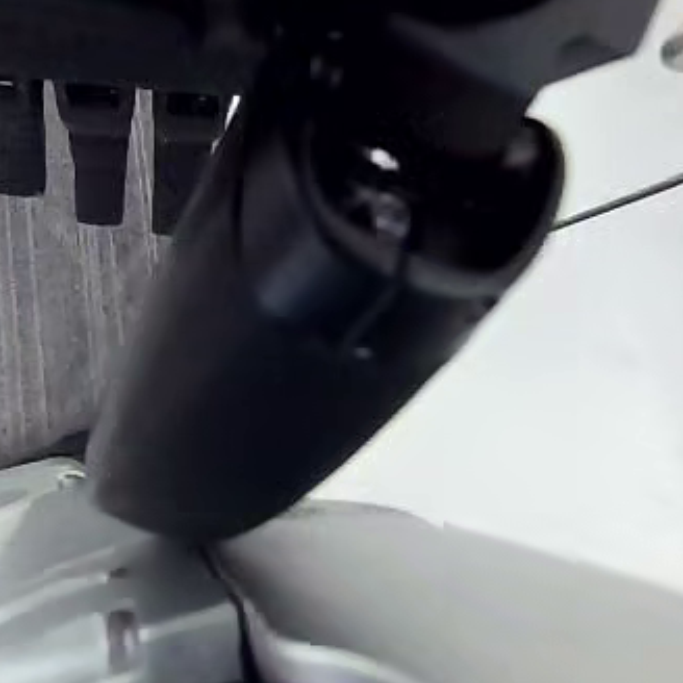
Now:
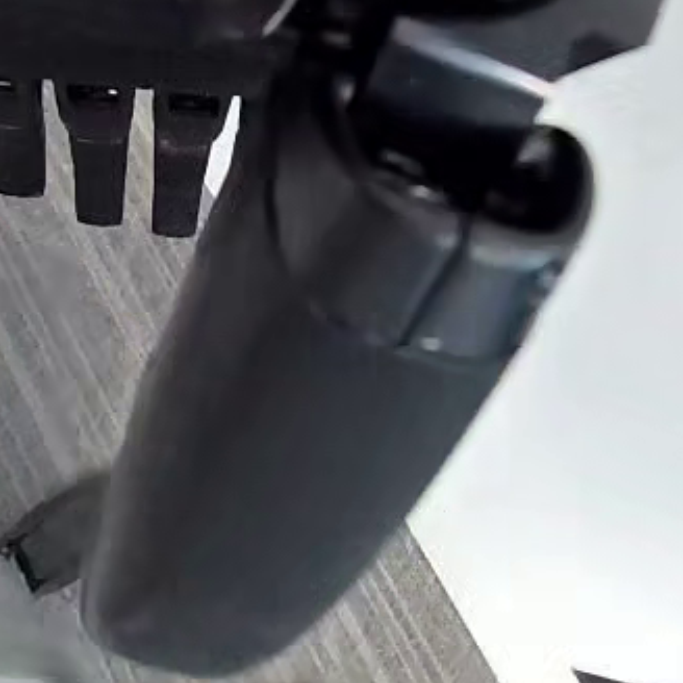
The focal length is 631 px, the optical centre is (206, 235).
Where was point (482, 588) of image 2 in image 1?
out of view
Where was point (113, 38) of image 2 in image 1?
on the gripper
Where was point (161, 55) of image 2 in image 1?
on the gripper
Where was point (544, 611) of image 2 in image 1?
out of view
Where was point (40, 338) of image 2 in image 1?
[6, 325]
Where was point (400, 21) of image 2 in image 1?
on the gripper
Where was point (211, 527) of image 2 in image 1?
on the gripper
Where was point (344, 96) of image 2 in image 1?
on the gripper
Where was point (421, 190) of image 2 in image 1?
on the gripper
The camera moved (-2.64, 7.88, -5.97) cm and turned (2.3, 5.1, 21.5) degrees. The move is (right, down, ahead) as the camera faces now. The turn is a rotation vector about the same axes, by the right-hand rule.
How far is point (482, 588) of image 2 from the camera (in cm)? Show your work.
Match in image 1: out of view, so can't triangulate
Depth ≈ 60.0 cm
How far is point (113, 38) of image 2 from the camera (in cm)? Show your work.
Match in image 1: it moves with the camera, so can't triangulate
Depth ≈ 6.6 cm
